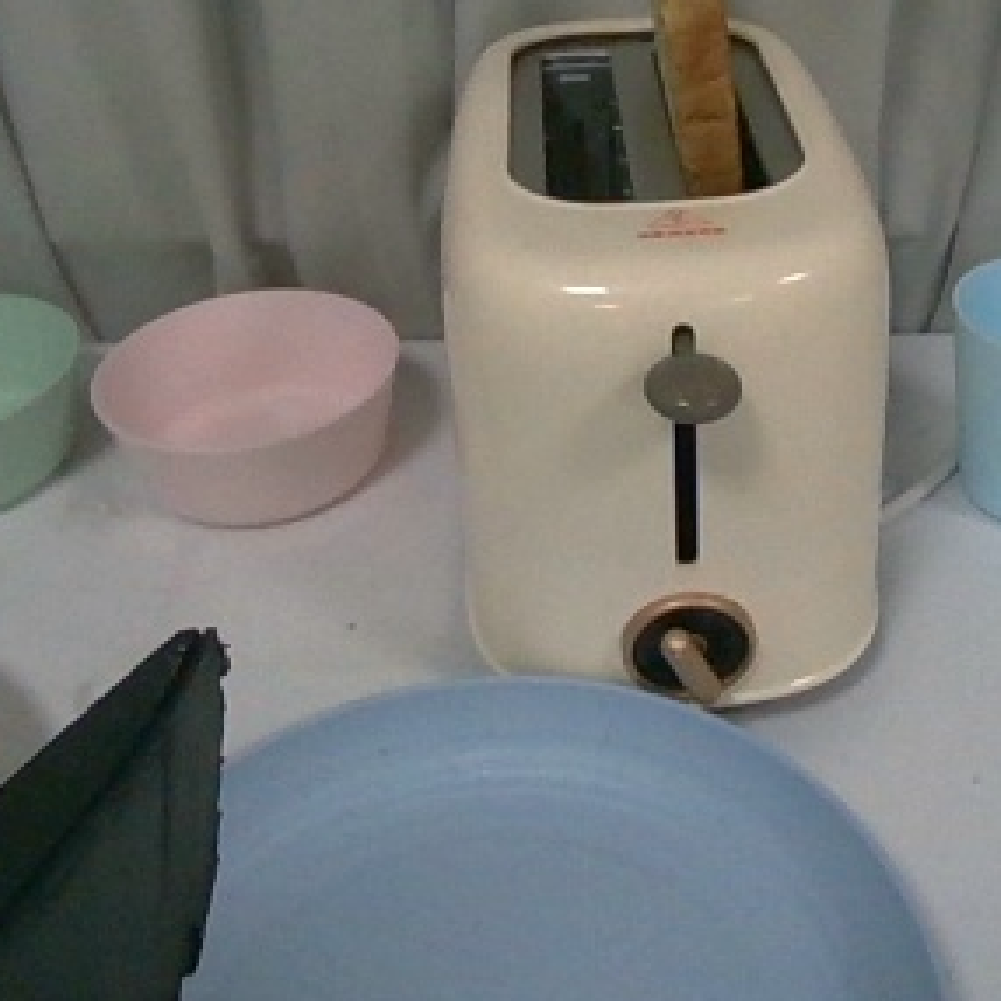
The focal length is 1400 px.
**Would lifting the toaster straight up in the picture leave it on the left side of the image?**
no

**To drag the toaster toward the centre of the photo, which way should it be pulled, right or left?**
left

